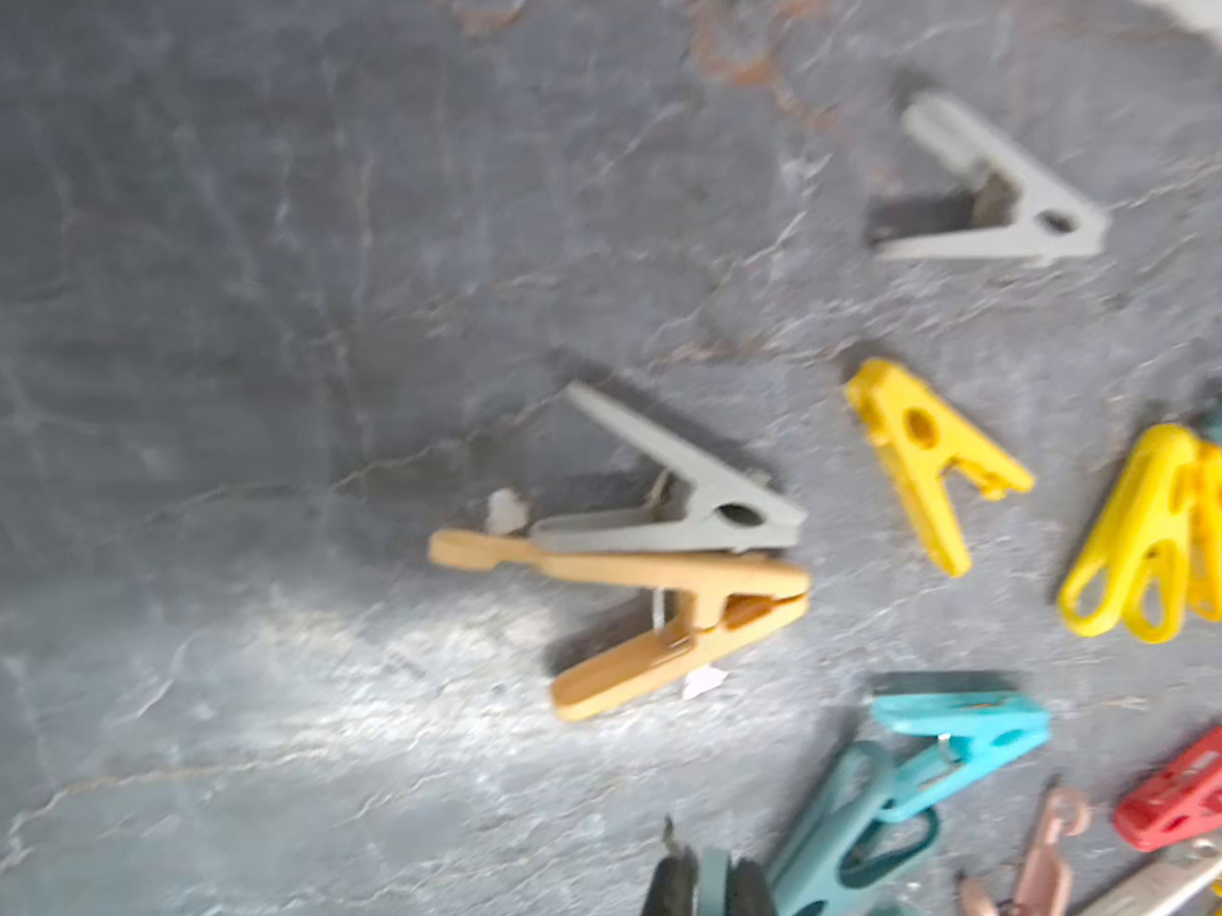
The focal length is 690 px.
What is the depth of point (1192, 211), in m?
0.179
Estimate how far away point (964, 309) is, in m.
0.161
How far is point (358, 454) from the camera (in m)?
0.122
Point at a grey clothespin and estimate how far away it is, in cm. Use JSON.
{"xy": [720, 511], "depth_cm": 14.3}
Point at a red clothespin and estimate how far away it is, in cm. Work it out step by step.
Location: (1179, 806)
Endpoints: (1170, 763), (1220, 827)
Size in pixels = √((1220 − 1170)² + (827 − 763)²) = 81 px
Real size ≈ 2.8 cm
Distance = focal length × real size / size in pixels = 690 × 2.8 / 81 = 23.9 cm
